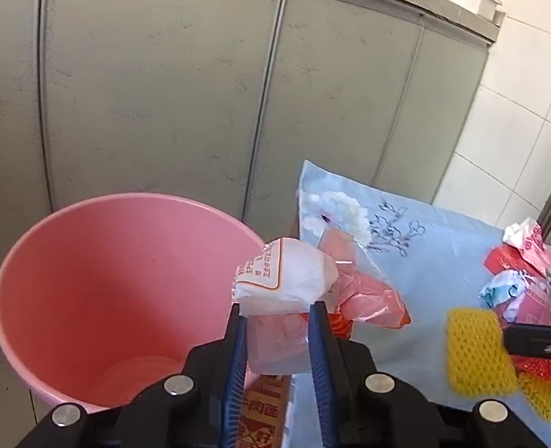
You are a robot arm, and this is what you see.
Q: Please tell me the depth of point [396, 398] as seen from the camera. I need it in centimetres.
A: 7.2 cm from the camera.
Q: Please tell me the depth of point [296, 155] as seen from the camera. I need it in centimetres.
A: 80.4 cm from the camera.
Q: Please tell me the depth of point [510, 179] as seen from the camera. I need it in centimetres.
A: 100.1 cm from the camera.
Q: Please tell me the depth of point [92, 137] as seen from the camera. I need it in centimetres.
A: 54.2 cm from the camera.
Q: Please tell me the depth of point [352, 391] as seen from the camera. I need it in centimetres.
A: 8.0 cm from the camera.
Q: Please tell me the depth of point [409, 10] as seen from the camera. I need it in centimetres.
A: 71.0 cm from the camera.
